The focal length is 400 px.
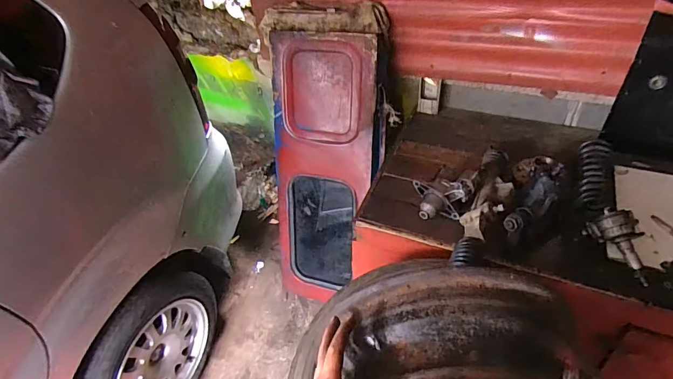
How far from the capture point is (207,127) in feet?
4.62

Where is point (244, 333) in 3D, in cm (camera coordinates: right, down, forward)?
(-38.2, 59.7, 167.4)

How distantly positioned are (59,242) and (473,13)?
126.5 centimetres

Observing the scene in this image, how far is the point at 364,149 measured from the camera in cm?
127.3

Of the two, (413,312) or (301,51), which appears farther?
(301,51)

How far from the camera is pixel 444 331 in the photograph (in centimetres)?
46.0

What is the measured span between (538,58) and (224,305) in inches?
58.03

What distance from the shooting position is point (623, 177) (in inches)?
41.25

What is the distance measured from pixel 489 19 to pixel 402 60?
11.16 inches

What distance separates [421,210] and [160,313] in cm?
89.5

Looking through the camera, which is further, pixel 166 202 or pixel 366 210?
pixel 166 202

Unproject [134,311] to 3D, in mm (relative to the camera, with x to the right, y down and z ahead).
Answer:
(-579, 348, 1152)

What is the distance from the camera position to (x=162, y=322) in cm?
130.5

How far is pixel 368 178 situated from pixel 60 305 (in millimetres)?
888

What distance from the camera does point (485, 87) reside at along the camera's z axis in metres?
1.29

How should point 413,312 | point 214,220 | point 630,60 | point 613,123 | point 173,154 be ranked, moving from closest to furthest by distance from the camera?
1. point 413,312
2. point 630,60
3. point 613,123
4. point 173,154
5. point 214,220

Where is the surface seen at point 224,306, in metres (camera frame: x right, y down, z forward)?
(-0.475, 0.495, 1.709)

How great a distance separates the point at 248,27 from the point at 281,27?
1.614ft

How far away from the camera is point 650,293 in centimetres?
82.3

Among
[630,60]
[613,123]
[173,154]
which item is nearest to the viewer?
[630,60]

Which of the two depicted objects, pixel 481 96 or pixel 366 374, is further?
pixel 481 96

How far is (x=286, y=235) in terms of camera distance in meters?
1.51

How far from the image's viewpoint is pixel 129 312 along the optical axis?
3.732 feet
